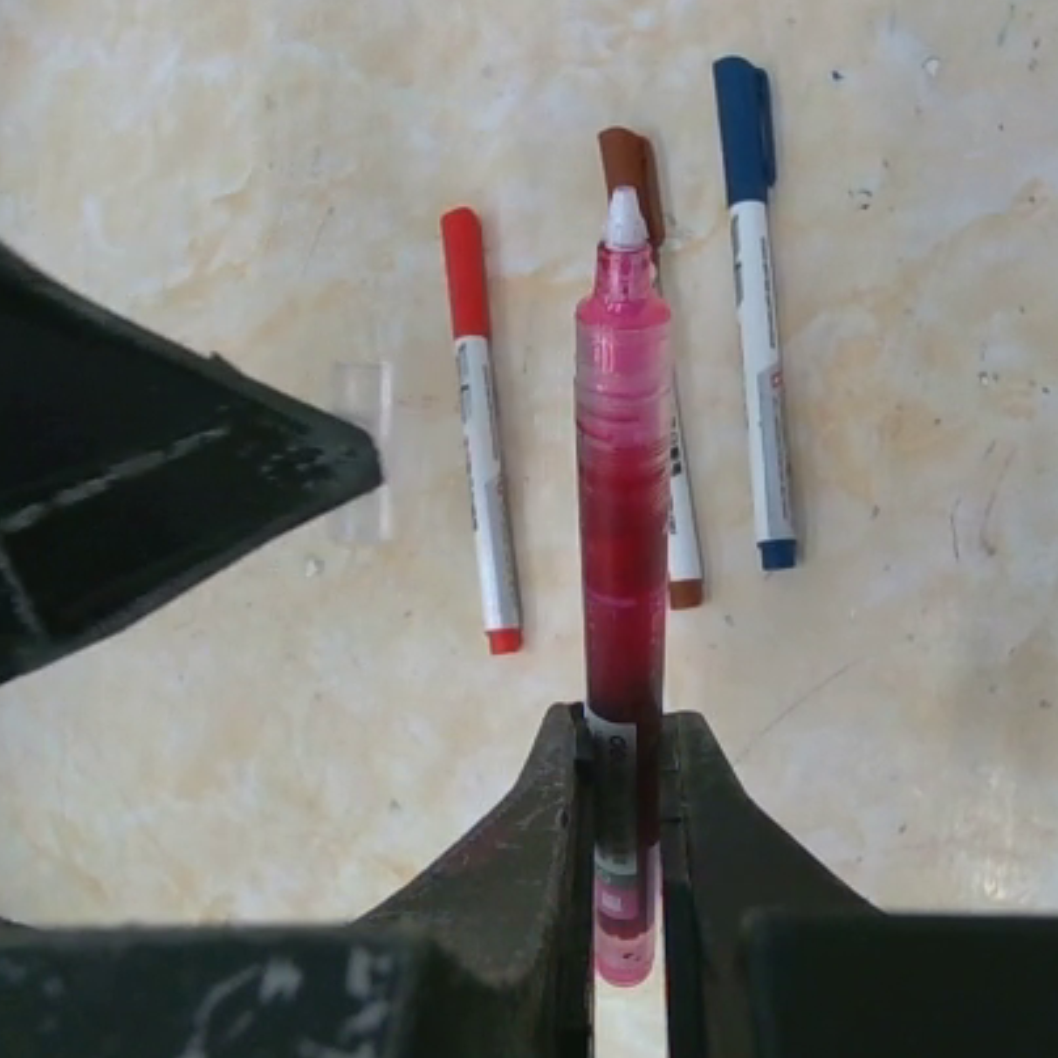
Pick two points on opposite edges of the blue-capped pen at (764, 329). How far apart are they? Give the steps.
Real size ≈ 13.8 cm
Endpoints: (739, 60), (786, 566)
Size in the image = √((786 − 739)² + (566 − 60)²) = 508 px
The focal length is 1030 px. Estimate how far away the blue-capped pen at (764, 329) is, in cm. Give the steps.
Distance from the camera = focal length × real size / size in the image = 1030 × 13.8 / 508 = 28.0 cm
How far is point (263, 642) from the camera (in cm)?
37.6
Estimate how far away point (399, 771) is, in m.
0.344
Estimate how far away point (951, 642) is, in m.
0.257
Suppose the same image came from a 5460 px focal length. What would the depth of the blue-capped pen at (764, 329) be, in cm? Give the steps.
Distance from the camera = focal length × real size / size in the image = 5460 × 13.8 / 508 = 148.3 cm
